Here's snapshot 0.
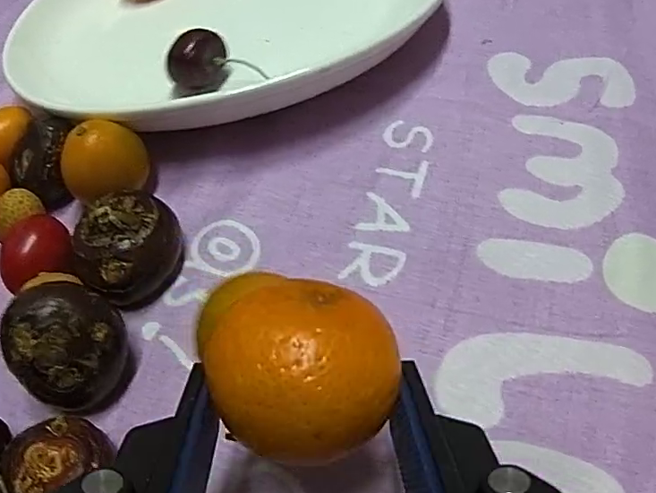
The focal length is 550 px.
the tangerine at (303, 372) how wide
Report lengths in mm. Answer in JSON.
{"result_mm": 40}
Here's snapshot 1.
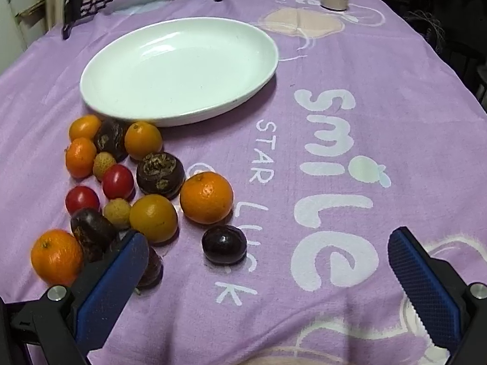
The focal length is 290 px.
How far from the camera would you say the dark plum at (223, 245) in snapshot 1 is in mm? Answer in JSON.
{"result_mm": 183}
